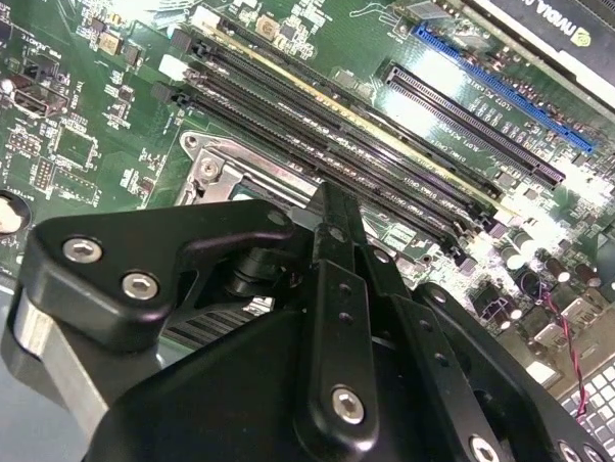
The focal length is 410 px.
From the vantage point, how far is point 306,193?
0.621ft

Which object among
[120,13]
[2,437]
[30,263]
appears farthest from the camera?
[2,437]

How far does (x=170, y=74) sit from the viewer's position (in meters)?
0.151

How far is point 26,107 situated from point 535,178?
21.7 cm

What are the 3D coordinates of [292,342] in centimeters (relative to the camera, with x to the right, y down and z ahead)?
(-0.3, 2.3, 8.3)

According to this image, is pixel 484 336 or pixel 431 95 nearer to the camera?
pixel 484 336

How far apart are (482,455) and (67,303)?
74 millimetres

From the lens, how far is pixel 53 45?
0.164 metres

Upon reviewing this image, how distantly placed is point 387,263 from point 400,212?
6.8cm

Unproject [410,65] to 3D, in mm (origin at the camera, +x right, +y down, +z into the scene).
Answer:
(42, -68, 165)

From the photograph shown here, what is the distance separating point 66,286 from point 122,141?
0.134 meters

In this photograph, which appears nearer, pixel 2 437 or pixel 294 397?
pixel 294 397

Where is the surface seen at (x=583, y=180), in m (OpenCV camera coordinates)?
(0.128, -0.023, 0.186)

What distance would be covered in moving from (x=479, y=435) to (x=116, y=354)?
0.065 m

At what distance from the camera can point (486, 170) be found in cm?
18.5

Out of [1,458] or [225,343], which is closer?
[225,343]

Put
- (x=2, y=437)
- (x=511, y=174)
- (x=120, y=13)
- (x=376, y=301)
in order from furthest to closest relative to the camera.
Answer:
(x=2, y=437) > (x=511, y=174) > (x=120, y=13) > (x=376, y=301)

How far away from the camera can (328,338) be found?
0.254 ft

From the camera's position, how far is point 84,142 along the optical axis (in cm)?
18.3

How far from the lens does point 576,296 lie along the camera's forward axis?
0.199m

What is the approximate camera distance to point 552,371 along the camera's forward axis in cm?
20.2

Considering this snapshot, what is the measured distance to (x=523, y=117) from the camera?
0.173m

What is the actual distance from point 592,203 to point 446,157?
7.6 cm
